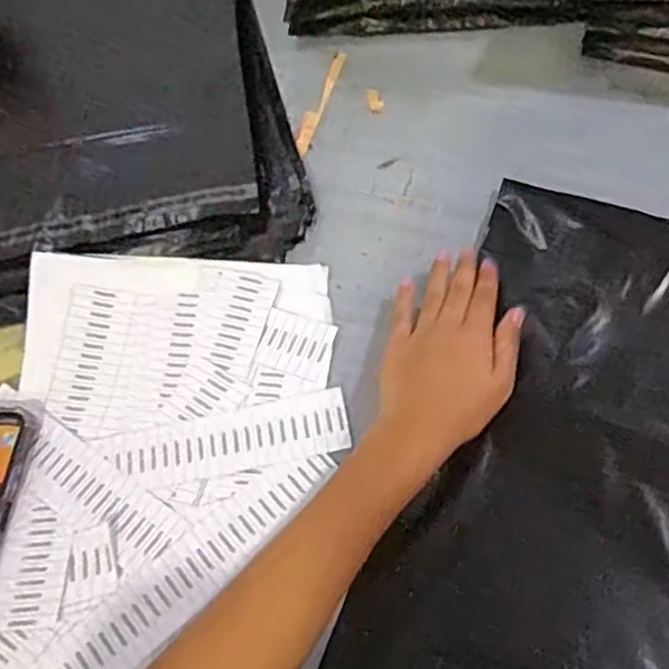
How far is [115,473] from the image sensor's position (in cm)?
47.0

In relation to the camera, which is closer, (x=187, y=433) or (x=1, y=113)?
(x=187, y=433)

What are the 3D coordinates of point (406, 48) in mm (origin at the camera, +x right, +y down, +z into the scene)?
(69, -264, 653)

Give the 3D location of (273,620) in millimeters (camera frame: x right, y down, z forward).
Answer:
(-31, 150, 358)

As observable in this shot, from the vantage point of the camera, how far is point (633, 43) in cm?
57.3

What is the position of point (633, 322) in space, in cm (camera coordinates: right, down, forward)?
(20.2, -0.8, 44.7)

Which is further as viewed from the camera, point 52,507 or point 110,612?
point 52,507

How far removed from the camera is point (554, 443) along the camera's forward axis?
430 mm

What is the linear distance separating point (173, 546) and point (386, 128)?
383 mm

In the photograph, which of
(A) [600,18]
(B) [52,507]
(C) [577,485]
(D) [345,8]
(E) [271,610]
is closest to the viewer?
(E) [271,610]

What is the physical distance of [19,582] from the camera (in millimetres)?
444

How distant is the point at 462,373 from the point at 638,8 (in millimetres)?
355

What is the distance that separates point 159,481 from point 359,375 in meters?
0.149

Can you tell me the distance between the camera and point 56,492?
18.54 inches

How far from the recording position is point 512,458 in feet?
1.414

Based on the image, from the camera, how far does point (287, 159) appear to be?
57.7 centimetres

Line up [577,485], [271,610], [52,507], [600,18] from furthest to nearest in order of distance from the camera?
[600,18]
[52,507]
[577,485]
[271,610]

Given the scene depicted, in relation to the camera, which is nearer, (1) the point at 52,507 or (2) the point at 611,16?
(1) the point at 52,507

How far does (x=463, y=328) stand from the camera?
441mm

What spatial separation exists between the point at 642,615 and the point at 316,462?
22.0 cm

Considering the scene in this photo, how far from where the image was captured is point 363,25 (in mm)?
652

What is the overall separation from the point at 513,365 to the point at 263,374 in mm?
175

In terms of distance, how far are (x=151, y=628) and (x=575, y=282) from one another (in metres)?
0.352
